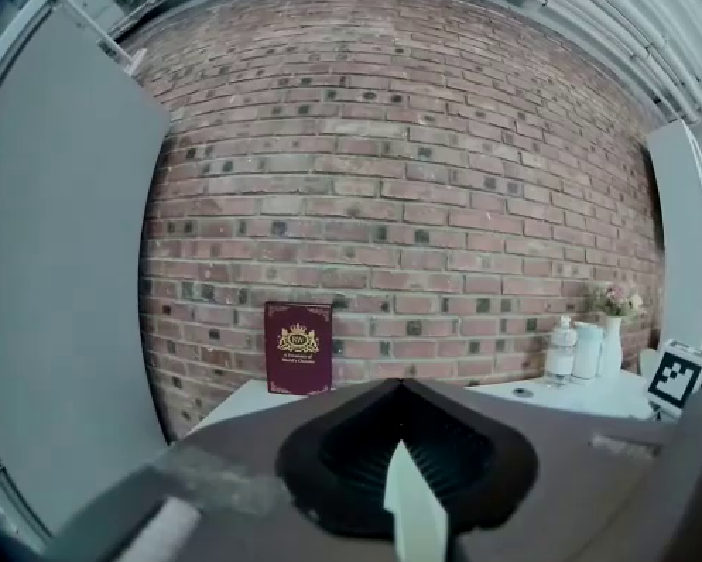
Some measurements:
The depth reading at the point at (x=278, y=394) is 481 mm.
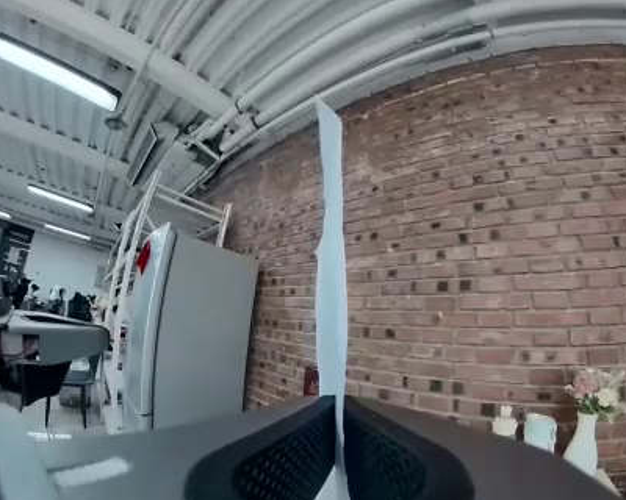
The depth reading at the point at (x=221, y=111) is 1770 mm.
